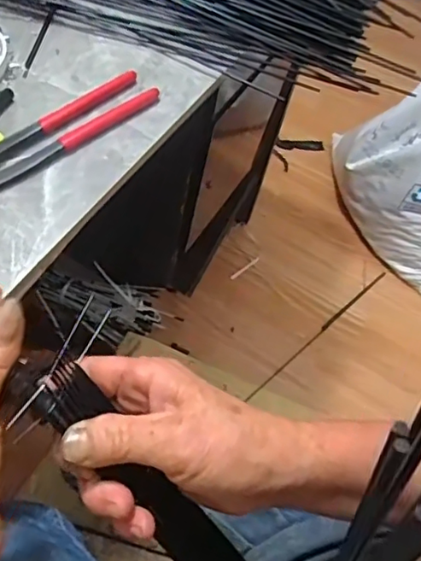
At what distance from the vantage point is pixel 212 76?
0.499 metres

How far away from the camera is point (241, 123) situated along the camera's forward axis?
150.2 centimetres

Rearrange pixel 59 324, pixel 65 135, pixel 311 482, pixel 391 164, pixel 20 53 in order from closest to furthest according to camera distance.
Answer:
1. pixel 311 482
2. pixel 65 135
3. pixel 20 53
4. pixel 59 324
5. pixel 391 164

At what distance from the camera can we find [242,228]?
1.401 meters

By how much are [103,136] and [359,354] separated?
0.976 meters

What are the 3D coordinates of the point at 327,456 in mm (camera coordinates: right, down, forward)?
(59, 89, 304)

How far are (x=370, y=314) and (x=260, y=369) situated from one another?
31.0 centimetres

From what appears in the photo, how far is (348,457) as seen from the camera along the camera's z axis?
12.15 inches

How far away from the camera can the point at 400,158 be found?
1.267 m

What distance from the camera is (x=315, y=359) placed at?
1267 mm

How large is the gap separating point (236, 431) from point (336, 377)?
1.006 metres

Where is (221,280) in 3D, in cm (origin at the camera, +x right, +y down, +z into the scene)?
(2.5, -0.1, 131.6)

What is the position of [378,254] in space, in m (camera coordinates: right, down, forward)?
(0.405, -0.064, 1.410)

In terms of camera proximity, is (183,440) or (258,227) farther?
(258,227)

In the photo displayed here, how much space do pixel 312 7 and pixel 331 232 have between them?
3.139 ft

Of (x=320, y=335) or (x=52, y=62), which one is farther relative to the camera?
(x=320, y=335)

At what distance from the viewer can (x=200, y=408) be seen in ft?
0.946

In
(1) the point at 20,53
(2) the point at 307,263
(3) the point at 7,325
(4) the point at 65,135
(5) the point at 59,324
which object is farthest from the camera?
(2) the point at 307,263

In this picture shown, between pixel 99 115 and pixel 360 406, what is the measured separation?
3.115ft

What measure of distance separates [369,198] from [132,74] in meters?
0.968

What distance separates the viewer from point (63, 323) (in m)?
1.178

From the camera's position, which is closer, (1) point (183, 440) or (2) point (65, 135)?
(1) point (183, 440)

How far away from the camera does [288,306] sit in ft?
4.374
